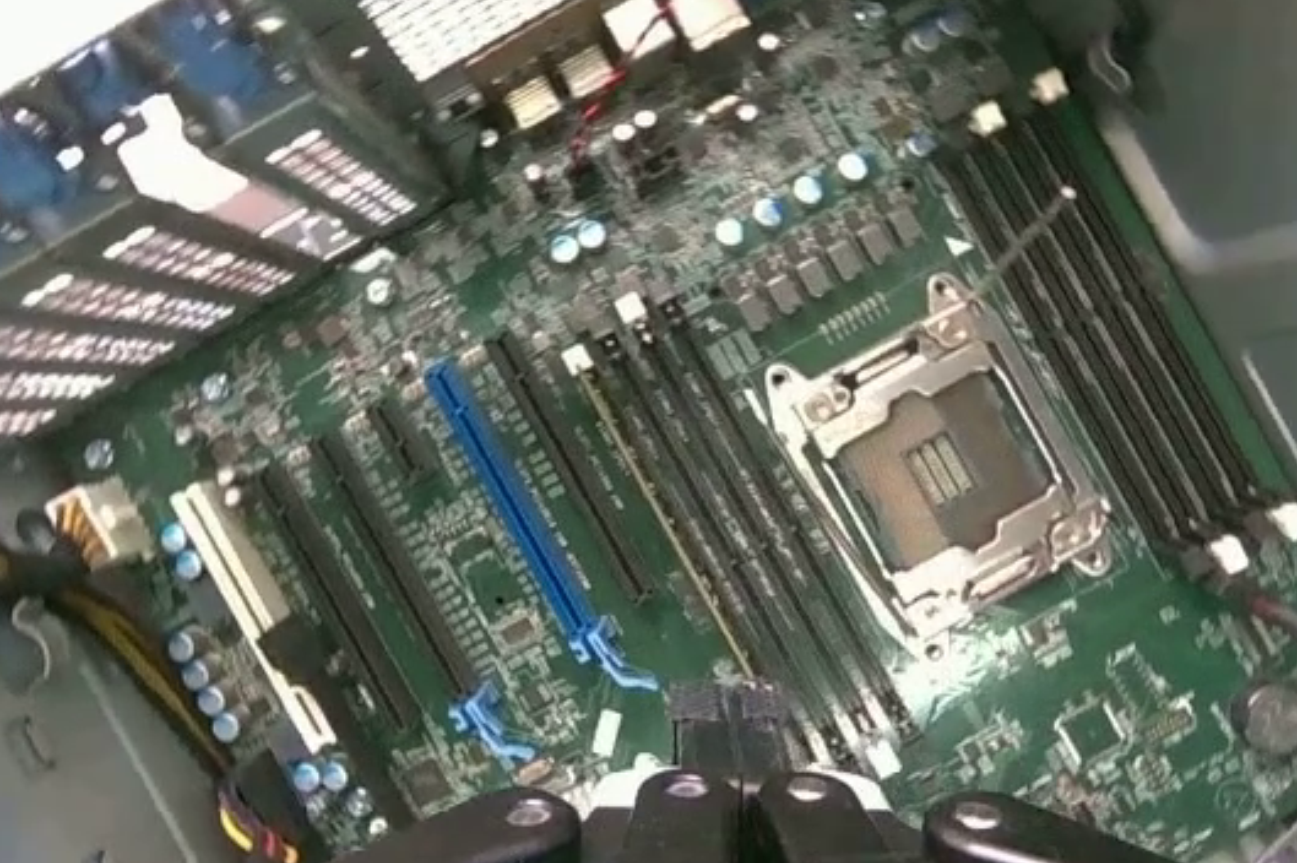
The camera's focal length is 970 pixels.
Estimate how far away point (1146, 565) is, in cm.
29.2
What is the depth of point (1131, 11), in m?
0.25
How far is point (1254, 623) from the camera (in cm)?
29.2
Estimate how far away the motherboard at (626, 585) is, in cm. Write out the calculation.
Real span ≈ 30.7 cm
Edges: (291, 772), (1176, 281)
Span in pixels = √((1176 − 291)² + (772 − 281)²) = 1012 px
Distance from the camera = focal length × real span ÷ span in pixels = 970 × 30.7 ÷ 1012 = 29.4 cm
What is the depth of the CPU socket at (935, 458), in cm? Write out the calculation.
Real span ≈ 8.3 cm
Edges: (876, 349), (1010, 595)
Span in pixels = √((1010 − 876)² + (595 − 349)²) = 280 px
Distance from the camera = focal length × real span ÷ span in pixels = 970 × 8.3 ÷ 280 = 28.8 cm
